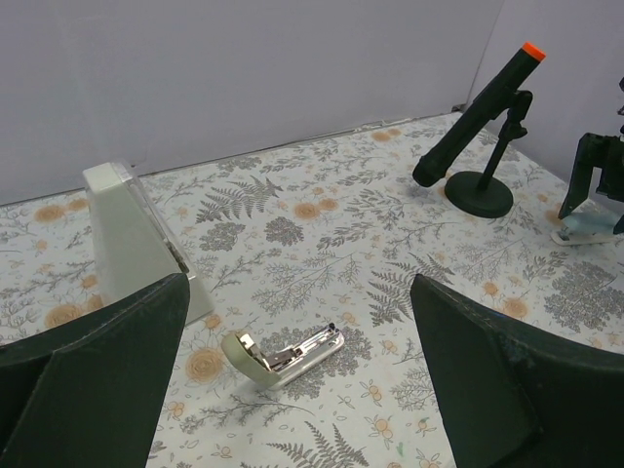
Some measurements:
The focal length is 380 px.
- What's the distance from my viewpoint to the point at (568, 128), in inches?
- Approximately 29.2 inches.
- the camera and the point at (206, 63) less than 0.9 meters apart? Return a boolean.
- True
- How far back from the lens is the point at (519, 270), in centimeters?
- It's roughly 55.4 centimeters from the lens.
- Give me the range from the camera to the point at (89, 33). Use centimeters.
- It's roughly 50.9 centimeters from the lens.
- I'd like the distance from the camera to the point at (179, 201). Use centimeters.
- Maybe 60.7 centimeters.
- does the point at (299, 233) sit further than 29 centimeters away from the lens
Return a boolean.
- True
